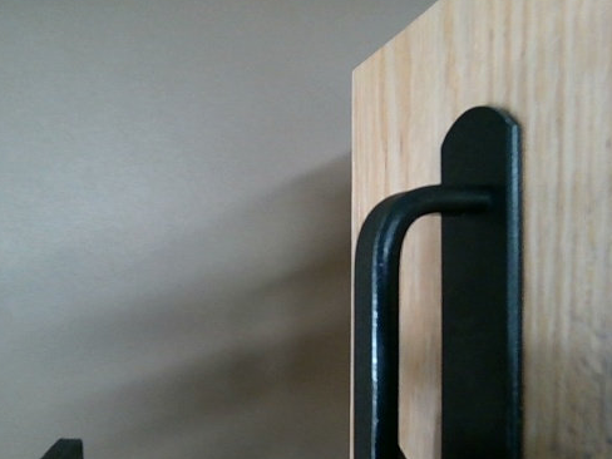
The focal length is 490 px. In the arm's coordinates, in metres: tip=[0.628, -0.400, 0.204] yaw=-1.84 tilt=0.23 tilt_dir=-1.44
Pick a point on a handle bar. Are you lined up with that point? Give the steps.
Handle bar: at (374, 364)
Where the gripper would land: (182, 320)
Gap right in the picture ≈ 0.028 m
Gap up in the picture ≈ 0.034 m, ignoring height (the point only appears below the landing spot because of the viewpoint)
Picture right, in the arm's axes = (cos(yaw), sin(yaw)) = (cos(-1.84), sin(-1.84)) = (-0.266, -0.964)
Picture up, in the arm's axes = (-sin(yaw), cos(yaw)) = (0.964, -0.266)
Move = gap right × picture right + gap up × picture up = 0.028 × (-0.266, -0.964) + 0.034 × (0.964, -0.266) = (0.025, -0.036) m
Goal = tip + move = (0.628, -0.400) + (0.025, -0.036) = (0.653, -0.436) m
Distance to move = √(0.025² + (-0.036)²) = 0.044 m
Lined up (within 0.02 m)? 0.044 ≥ 0.02, so no
